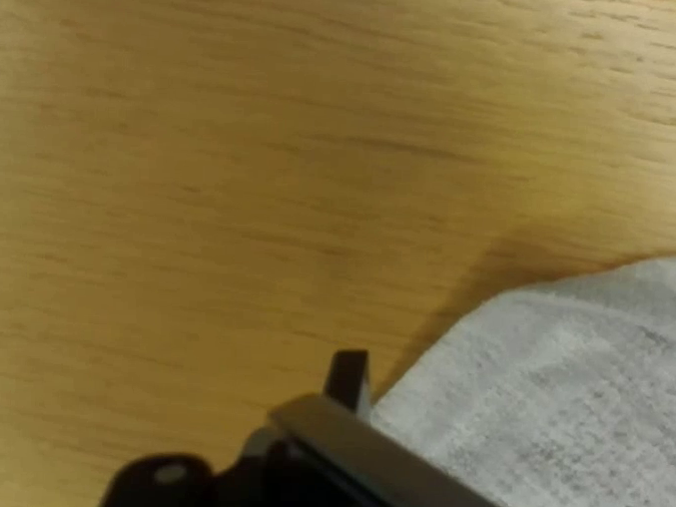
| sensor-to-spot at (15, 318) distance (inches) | 8.6 |
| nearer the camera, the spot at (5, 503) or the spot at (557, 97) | spot at (557, 97) |
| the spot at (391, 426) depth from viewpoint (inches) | 7.9 |
